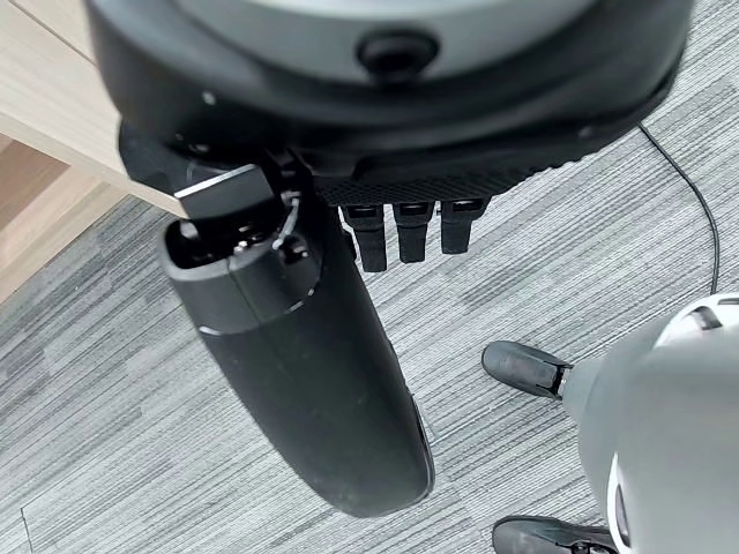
point (460, 267) camera depth: 24 in
point (303, 525) depth value: 24 in
distance camera to point (524, 260): 23 in
point (316, 537) distance from lens: 24 in
spatial distance point (460, 267) to point (316, 537): 21 in
measured depth of point (185, 443): 27 in
further back: point (522, 157) or point (491, 270): point (491, 270)
